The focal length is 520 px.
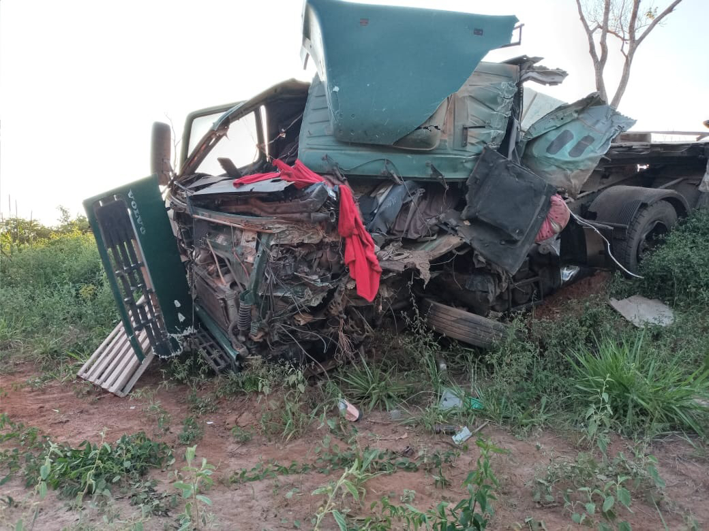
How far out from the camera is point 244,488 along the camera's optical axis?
2.92m

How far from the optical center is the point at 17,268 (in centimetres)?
739

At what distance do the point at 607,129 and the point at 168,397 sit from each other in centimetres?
485

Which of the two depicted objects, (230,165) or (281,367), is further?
(230,165)

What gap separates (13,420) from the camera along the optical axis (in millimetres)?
4094

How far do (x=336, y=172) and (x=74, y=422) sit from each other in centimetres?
299

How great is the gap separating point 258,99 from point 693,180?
5.63m

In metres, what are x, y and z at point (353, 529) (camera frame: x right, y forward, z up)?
(0.00, 2.28, -1.17)

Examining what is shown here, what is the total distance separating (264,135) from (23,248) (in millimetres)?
5201

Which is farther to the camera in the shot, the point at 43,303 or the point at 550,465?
the point at 43,303

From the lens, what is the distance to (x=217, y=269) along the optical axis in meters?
4.44

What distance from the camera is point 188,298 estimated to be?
490 centimetres

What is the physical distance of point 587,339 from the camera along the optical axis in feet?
15.1

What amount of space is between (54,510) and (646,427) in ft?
11.4

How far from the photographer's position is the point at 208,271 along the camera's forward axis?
14.9ft

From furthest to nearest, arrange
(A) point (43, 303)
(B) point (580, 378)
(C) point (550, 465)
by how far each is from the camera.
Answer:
(A) point (43, 303) > (B) point (580, 378) > (C) point (550, 465)

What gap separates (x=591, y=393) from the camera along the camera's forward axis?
365cm

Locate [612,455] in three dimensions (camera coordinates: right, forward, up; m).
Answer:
(1.55, 3.10, -1.14)

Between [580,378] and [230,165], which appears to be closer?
[580,378]

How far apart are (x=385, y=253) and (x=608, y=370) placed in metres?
1.82

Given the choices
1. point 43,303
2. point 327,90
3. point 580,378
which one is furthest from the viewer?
point 43,303

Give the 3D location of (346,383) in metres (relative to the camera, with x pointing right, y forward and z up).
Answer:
(-0.07, 4.37, -1.00)

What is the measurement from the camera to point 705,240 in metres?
5.55
